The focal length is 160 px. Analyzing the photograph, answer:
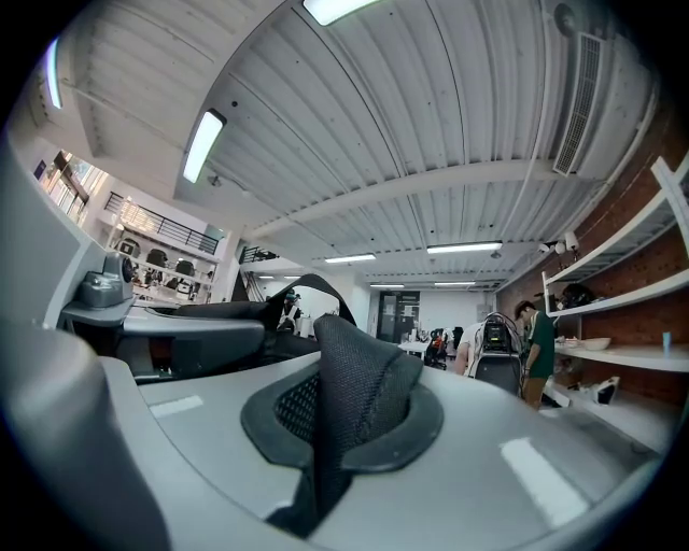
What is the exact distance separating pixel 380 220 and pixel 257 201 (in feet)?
7.249

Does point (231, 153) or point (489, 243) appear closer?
point (231, 153)

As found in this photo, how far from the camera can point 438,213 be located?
2.284m

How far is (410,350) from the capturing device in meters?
3.289

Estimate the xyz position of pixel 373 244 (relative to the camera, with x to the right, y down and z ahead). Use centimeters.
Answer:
(62.7, -61.3, 372.9)

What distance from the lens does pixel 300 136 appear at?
4.541 feet

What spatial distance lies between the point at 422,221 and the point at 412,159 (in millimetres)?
1251

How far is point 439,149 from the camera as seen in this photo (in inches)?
50.94

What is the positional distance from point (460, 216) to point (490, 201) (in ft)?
1.787

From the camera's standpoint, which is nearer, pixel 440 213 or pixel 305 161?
pixel 305 161

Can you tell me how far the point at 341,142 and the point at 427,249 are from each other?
7.043 feet

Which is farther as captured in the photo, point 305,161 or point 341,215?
point 341,215

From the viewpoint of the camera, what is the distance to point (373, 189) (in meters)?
1.932

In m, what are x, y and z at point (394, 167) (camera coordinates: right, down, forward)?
(0.560, -1.202, 1.655)

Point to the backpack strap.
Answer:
[350,398]

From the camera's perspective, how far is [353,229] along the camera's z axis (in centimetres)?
320.1

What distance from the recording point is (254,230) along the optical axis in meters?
3.536

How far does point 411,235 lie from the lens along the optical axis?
10.024 ft
